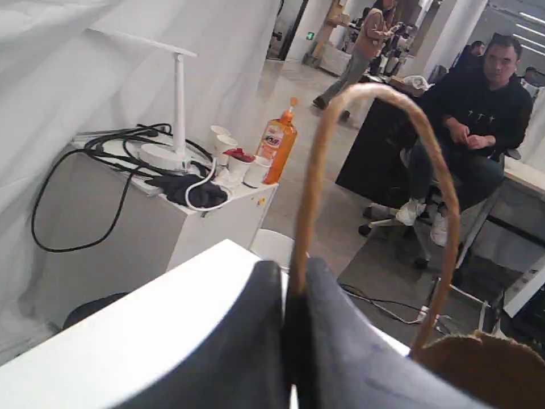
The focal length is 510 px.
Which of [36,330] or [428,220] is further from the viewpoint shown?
[428,220]

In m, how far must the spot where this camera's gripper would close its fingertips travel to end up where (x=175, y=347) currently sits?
0.531

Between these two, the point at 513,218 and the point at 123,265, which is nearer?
the point at 123,265

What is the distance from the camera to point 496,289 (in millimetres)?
3334

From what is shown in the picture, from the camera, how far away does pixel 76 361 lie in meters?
0.548

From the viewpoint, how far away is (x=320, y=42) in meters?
6.890

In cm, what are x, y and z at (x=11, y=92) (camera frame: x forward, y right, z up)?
(109.6, -55.6, 24.0)

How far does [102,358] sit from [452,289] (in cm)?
283.6

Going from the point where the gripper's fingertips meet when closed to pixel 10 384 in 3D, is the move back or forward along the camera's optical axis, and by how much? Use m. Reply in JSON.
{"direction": "forward", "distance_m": 0.372}

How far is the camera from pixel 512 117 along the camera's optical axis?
2997 mm

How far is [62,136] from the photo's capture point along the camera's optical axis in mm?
1309

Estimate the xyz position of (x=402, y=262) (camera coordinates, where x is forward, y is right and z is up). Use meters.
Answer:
(3.170, 0.799, -0.354)

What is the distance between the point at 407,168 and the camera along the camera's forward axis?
3.307 metres

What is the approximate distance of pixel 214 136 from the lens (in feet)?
5.376

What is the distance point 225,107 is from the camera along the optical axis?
6.068 ft

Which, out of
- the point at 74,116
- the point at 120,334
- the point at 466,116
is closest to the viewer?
the point at 120,334

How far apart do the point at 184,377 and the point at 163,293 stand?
65.4 centimetres

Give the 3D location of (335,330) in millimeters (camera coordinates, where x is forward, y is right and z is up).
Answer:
(85, 10, -21)

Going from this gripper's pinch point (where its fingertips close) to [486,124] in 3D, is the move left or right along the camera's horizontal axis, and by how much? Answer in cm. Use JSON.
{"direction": "right", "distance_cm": 126.5}

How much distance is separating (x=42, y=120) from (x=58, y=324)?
2.114 ft

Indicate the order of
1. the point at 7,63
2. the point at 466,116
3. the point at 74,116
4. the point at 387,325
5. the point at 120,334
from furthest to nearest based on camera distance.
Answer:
the point at 466,116 → the point at 387,325 → the point at 74,116 → the point at 7,63 → the point at 120,334

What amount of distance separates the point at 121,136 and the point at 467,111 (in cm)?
224.9

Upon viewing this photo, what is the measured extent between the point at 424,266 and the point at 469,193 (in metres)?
0.525

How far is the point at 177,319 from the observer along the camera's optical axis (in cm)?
66.6

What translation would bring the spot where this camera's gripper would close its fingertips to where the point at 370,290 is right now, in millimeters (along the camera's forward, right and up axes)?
(2549, 503, -421)

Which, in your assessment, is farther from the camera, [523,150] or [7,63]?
[523,150]

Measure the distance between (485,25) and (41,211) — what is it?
5.562m
